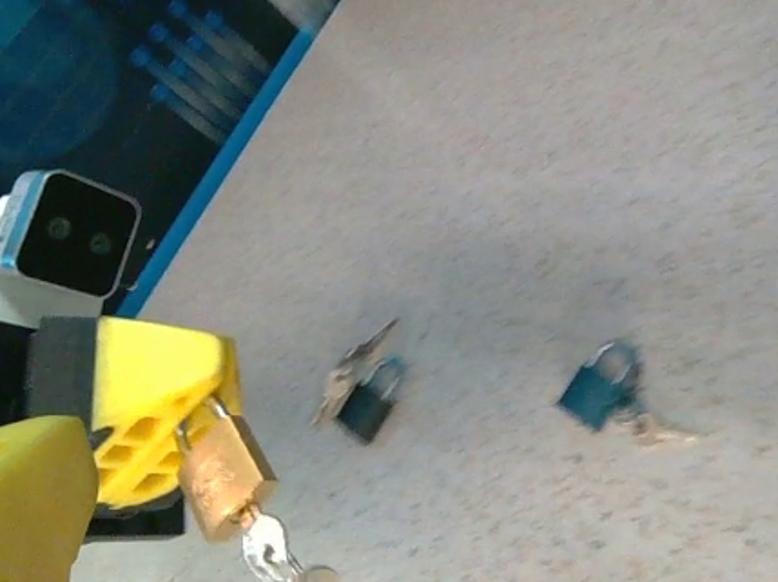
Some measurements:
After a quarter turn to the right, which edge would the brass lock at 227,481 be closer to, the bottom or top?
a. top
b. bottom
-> a. top
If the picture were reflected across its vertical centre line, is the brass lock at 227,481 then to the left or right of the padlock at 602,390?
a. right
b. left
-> a. right
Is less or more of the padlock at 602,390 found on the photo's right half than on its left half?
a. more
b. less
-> a. more
